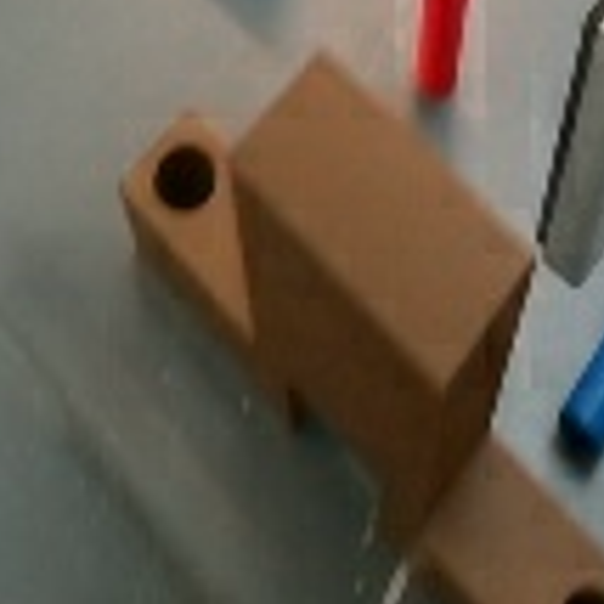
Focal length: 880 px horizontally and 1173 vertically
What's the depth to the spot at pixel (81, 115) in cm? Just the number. 31.7
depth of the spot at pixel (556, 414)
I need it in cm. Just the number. 27.0
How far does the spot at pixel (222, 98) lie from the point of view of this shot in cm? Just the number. 31.7
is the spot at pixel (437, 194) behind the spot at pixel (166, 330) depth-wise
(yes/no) no
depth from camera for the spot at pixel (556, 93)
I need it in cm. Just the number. 31.3
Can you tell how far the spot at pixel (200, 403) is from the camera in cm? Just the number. 27.7
